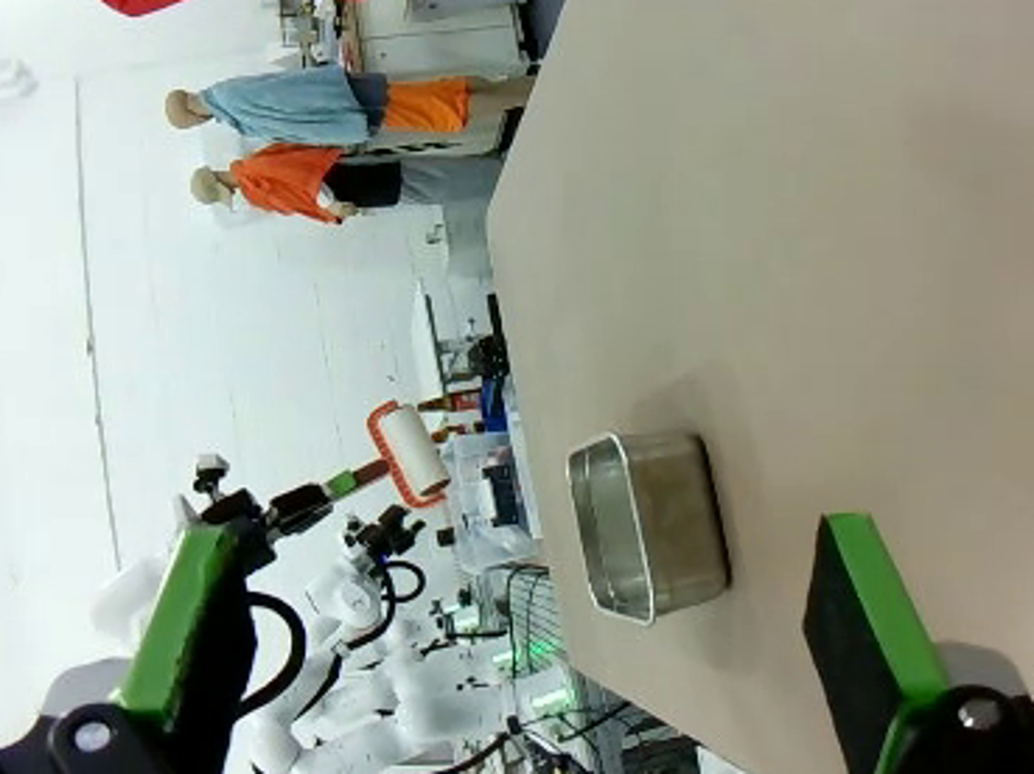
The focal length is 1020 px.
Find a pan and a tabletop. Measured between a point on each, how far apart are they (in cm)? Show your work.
Pan: pixel (648, 523), depth: about 60.2 cm
Tabletop: pixel (993, 9), depth: about 30.1 cm
Offset in the image plane: about 24.9 cm
Depth offset = 60.2 - 30.1 = 30.1 cm
Distance = sqrt(offset in the image plane^2 + depth offset^2) = sqrt(24.9^2 + 30.1^2) = 39.1 cm
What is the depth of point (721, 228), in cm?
55.7
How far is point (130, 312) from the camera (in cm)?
513.7
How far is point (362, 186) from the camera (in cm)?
553.4
